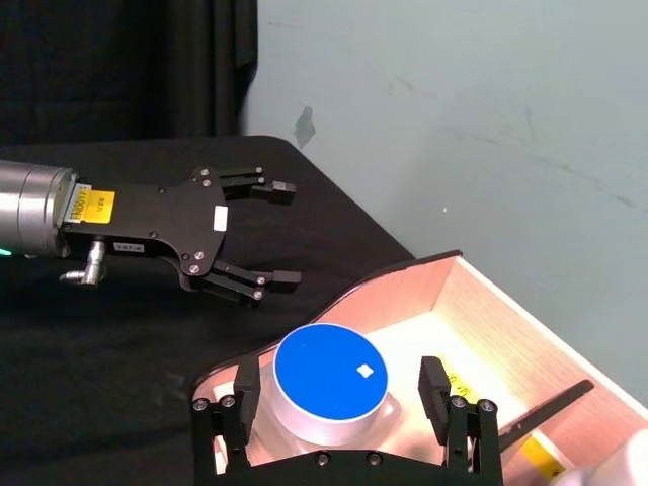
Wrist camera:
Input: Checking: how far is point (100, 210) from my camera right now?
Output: 25 centimeters, roughly.
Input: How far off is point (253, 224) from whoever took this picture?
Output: Close to 51 centimeters.
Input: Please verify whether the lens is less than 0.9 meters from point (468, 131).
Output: Yes.
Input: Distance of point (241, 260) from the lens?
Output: It's about 45 centimeters away.
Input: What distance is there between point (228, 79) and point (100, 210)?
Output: roughly 65 centimeters
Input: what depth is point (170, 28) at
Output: 76 centimeters or so.
